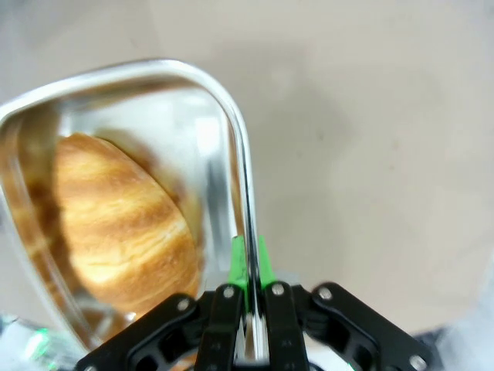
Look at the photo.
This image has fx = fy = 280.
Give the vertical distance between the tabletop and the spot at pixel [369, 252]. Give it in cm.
0.0 cm
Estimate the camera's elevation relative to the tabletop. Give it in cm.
25.1 cm
